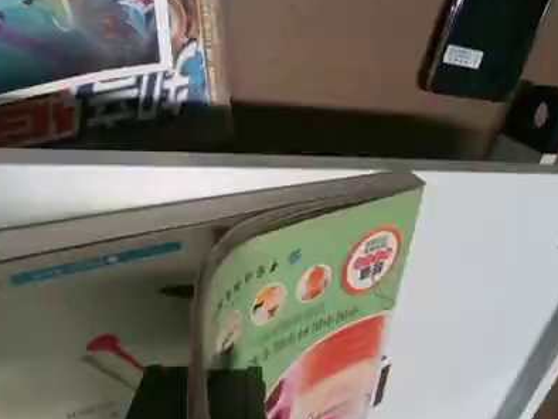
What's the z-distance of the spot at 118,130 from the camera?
The depth is 27.6 cm.

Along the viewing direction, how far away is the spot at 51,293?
16.0 cm, roughly.

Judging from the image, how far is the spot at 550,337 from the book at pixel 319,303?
~20.3 cm

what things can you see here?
there are a couple of books or booklets, some colorful printed covers, a shiny black phone-like object with a white label, a white surface and dark gripper fingers.

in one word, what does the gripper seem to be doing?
grasping

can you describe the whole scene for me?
a green-covered book with round pictures and a red and orange design sits at the dark gripper fingers, over a white surface, with a paler printed page or cover to its left. beyond the edge of the white surface is a brown area with colorful printed covers at the upper left and a shiny black phone-like object with a white label at the upper right. the picture is a bit blurry, so the printed text is hard to read.

